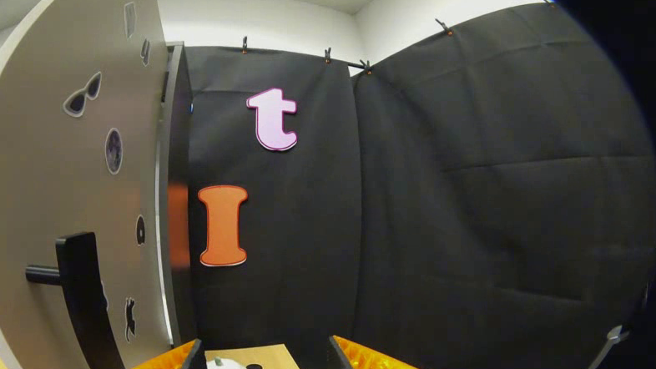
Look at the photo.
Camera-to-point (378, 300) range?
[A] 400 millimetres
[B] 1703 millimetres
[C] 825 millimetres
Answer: [C]
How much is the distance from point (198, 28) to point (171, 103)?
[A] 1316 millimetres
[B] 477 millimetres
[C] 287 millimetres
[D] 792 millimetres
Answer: [D]
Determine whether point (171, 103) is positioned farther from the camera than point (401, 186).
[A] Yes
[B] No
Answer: [B]
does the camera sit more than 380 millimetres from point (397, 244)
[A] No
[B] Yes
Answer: [B]
